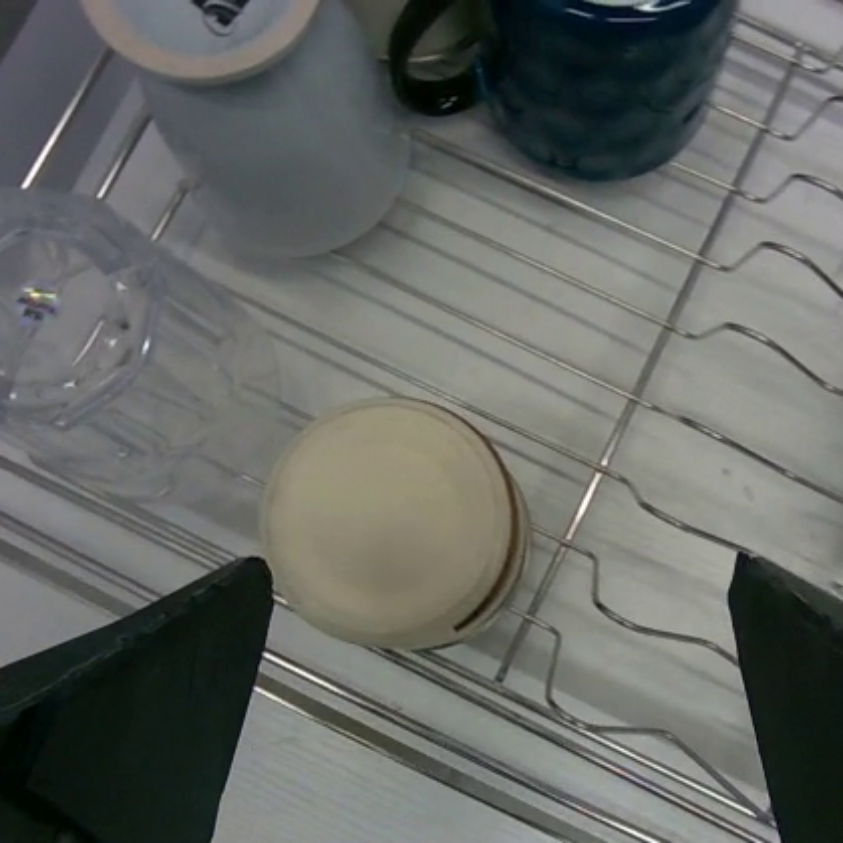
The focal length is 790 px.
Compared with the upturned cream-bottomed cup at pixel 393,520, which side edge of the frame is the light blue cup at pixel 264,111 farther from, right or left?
right
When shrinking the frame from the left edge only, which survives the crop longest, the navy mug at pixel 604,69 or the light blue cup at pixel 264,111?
the navy mug
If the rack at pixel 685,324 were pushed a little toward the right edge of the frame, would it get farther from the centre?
yes
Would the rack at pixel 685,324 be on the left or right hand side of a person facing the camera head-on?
left
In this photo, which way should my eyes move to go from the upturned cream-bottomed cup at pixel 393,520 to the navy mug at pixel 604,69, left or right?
right
